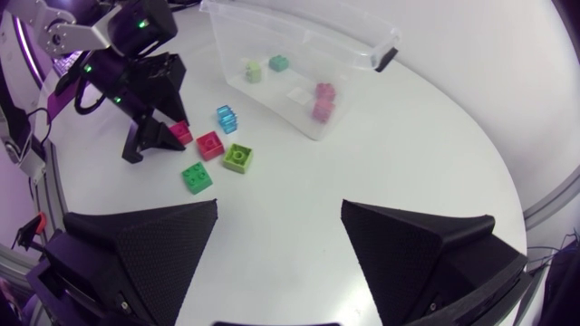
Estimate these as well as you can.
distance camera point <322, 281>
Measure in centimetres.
around 21.3 centimetres
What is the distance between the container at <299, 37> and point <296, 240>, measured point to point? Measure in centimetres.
around 23.4 centimetres
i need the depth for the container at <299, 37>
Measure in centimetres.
around 18.9 centimetres
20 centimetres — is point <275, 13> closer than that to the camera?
no
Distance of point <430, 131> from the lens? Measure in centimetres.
around 37.6 centimetres
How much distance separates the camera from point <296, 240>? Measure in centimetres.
around 24.1 centimetres
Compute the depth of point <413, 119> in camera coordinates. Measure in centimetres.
around 39.0 centimetres
